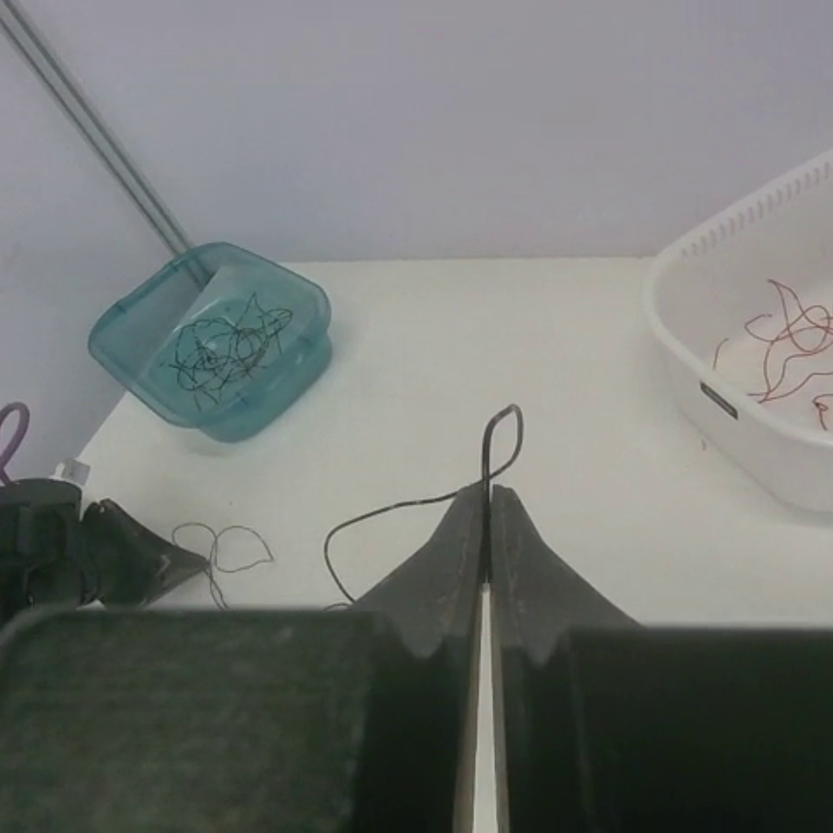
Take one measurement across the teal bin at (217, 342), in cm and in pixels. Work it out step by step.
Physical span ≈ 26.4 cm
Opposite edges: (151, 409), (284, 267)
Span in pixels = √((284 - 151)² + (409 - 267)²) = 195 px
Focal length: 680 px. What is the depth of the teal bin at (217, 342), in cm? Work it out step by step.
Distance = focal length × physical span / span in pixels = 680 × 26.4 / 195 = 92.1 cm
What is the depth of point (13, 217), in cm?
87.1
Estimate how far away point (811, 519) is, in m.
0.591
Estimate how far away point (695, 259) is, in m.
0.649
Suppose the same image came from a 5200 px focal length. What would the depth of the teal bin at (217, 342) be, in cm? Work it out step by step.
Distance = focal length × physical span / span in pixels = 5200 × 26.4 / 195 = 704.0 cm
